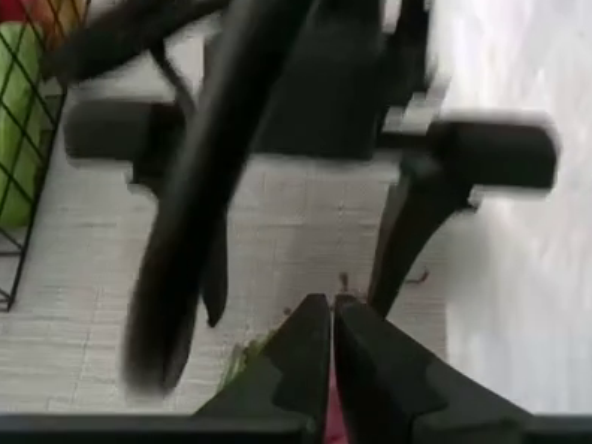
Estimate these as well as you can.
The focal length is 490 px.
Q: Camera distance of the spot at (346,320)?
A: 9.0 cm
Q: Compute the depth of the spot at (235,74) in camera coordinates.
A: 8.3 cm
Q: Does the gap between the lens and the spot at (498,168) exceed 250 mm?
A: no
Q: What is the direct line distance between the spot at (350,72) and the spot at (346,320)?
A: 7.4 cm
